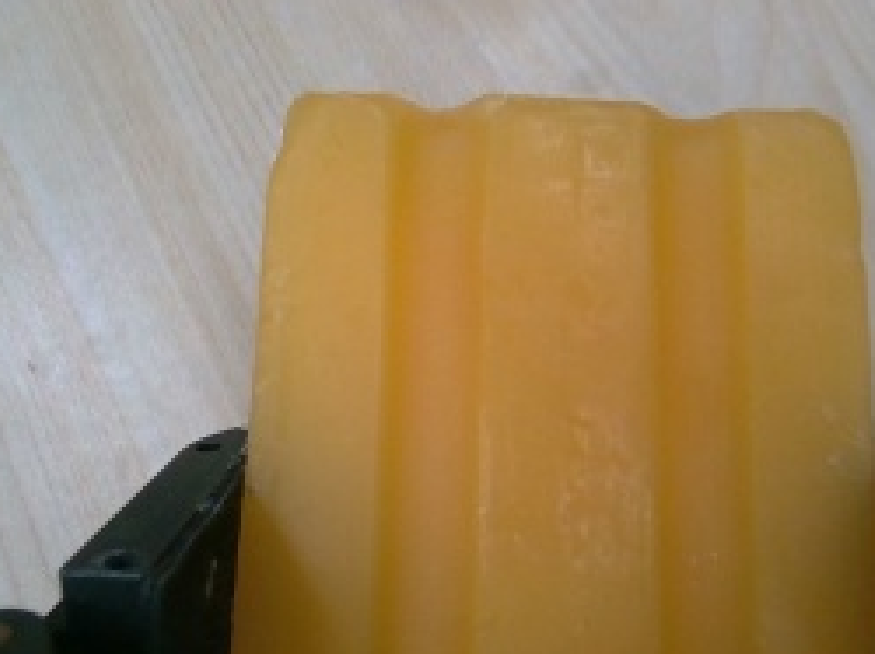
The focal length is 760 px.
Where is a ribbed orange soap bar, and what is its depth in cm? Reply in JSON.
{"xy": [561, 638], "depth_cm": 7.7}
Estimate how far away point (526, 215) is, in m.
0.085
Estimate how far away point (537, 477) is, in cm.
8.0
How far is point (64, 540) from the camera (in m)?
0.134
